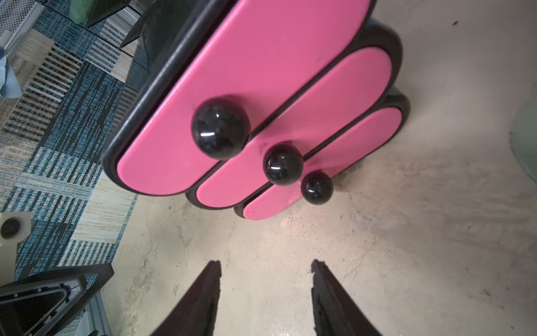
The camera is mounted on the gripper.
**Say how far the tool tip is from the smaller knob at (317, 186). (Unit: inches)**
3.8

